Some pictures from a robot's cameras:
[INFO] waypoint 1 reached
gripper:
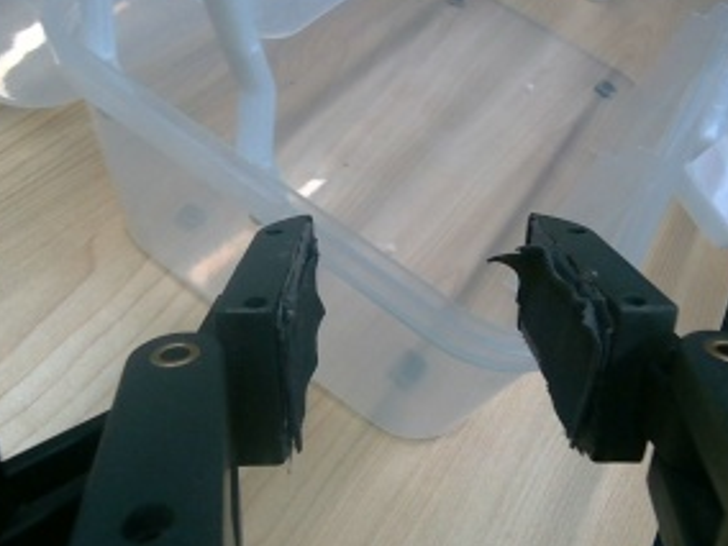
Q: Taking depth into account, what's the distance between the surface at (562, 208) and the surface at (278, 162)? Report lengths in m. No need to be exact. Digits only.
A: 0.15
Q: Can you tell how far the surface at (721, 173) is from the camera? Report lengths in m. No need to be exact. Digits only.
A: 0.23
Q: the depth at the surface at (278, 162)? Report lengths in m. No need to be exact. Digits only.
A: 0.28
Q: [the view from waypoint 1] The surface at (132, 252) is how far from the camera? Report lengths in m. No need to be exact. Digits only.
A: 0.24
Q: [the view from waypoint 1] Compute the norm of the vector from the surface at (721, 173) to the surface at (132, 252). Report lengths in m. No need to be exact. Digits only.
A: 0.25
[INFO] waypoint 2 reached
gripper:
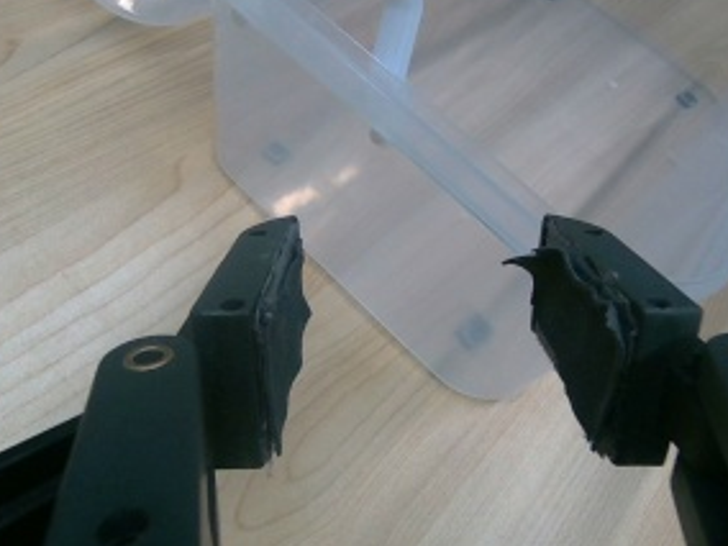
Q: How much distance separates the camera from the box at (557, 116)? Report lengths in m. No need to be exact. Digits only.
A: 0.32
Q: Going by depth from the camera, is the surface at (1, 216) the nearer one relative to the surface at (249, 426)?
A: No
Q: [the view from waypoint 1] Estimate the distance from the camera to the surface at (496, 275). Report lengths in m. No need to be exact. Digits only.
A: 0.27
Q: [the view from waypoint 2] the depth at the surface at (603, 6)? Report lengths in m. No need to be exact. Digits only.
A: 0.39
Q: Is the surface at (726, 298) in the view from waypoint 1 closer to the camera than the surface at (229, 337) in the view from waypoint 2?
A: No
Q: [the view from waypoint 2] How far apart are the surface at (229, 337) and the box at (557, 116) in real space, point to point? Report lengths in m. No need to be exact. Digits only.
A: 0.29
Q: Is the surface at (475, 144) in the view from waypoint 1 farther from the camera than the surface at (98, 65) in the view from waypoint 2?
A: Yes
